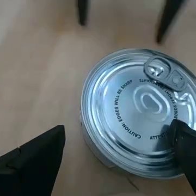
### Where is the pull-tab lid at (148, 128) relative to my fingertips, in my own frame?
18 millimetres to the right, 4 millimetres up and 4 millimetres back, relative to the hand.

